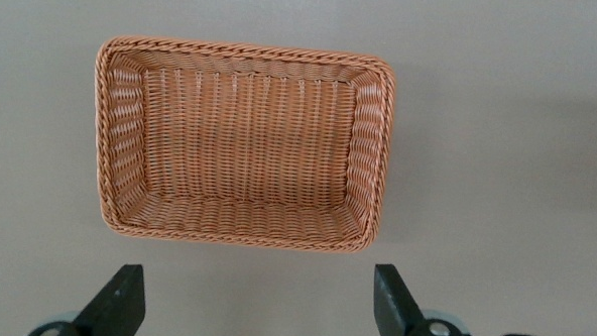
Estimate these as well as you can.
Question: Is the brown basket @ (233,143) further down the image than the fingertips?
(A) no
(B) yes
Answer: A

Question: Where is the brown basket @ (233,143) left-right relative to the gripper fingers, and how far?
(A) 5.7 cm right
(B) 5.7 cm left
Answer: B

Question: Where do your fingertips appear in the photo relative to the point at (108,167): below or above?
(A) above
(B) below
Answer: B

